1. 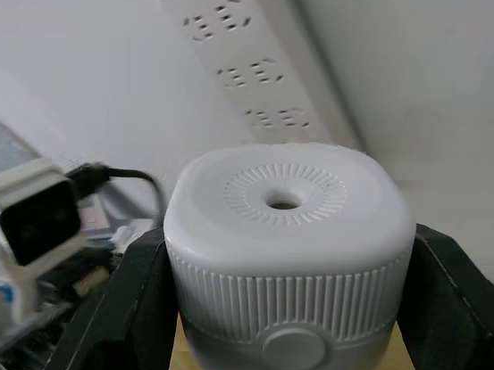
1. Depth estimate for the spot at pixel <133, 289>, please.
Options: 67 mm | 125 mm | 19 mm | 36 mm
67 mm
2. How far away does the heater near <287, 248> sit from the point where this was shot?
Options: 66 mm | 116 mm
66 mm
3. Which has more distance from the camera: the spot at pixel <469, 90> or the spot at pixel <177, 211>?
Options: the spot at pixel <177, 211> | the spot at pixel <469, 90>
the spot at pixel <469, 90>
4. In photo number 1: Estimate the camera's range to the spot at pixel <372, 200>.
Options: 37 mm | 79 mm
79 mm
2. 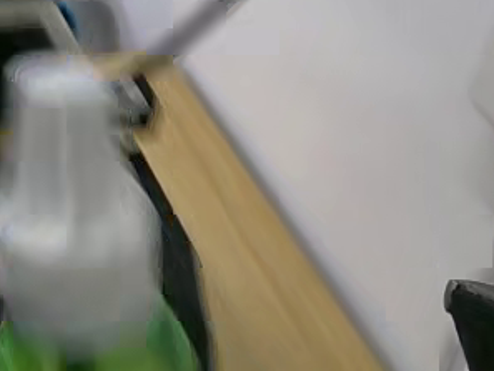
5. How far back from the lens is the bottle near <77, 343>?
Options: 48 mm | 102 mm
102 mm
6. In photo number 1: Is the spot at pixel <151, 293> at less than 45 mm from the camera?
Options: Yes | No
No
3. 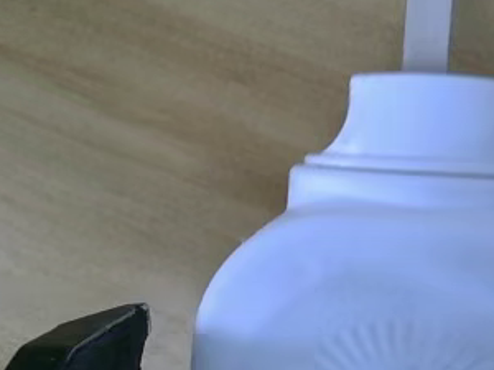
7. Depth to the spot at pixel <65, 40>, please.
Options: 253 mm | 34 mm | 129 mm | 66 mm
129 mm
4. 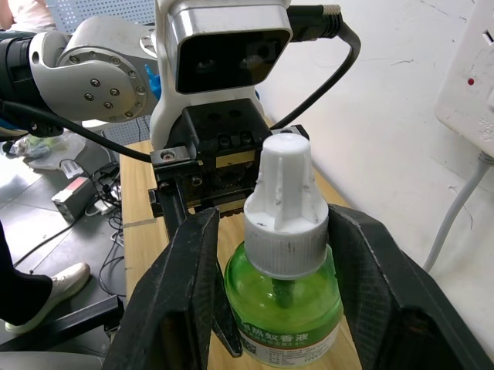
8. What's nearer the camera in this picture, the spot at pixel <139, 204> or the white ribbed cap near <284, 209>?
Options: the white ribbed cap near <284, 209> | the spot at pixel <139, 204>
the white ribbed cap near <284, 209>
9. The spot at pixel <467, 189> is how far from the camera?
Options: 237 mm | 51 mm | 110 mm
237 mm
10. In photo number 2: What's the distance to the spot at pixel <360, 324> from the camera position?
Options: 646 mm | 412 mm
412 mm
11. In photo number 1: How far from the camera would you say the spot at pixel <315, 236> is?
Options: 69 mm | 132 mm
69 mm
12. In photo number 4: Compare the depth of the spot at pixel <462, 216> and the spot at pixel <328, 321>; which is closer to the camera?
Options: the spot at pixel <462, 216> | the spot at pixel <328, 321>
the spot at pixel <328, 321>
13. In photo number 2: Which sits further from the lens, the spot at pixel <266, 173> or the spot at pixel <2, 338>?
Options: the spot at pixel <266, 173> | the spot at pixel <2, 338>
the spot at pixel <266, 173>
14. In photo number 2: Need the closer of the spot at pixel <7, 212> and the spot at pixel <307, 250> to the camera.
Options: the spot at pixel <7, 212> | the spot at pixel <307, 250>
the spot at pixel <7, 212>
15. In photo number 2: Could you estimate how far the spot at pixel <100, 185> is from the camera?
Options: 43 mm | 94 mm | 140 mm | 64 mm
94 mm
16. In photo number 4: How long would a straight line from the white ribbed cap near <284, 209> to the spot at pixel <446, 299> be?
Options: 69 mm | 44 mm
44 mm
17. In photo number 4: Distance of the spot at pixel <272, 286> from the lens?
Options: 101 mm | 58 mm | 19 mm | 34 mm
101 mm
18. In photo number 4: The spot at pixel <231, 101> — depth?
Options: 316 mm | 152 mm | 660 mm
152 mm
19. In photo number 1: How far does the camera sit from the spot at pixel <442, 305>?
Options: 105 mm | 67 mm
67 mm
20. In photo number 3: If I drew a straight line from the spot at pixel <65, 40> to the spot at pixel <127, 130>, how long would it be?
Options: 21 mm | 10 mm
21 mm
